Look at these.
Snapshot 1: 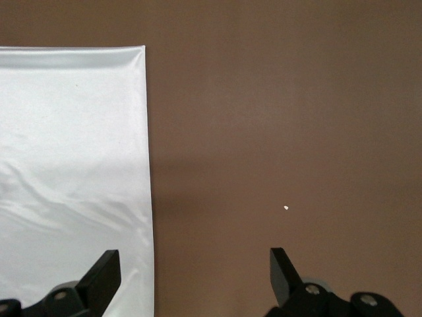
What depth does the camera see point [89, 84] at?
54 cm
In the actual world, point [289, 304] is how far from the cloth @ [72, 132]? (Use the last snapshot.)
57 cm
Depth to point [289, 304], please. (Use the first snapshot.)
10 cm
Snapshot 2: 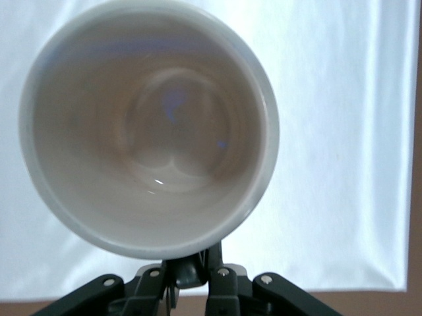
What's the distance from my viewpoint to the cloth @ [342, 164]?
28 cm
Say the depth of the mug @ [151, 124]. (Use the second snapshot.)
17 cm
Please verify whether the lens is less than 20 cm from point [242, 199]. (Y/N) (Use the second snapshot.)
Y
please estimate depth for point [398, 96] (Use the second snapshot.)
27 cm
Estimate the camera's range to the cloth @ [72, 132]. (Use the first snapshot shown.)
55 cm
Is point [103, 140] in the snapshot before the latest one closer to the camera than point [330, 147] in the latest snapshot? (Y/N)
N
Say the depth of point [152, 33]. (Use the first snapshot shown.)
53 cm
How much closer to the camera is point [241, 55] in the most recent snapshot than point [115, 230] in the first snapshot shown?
41 cm
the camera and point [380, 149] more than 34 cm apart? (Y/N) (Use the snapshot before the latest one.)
Y
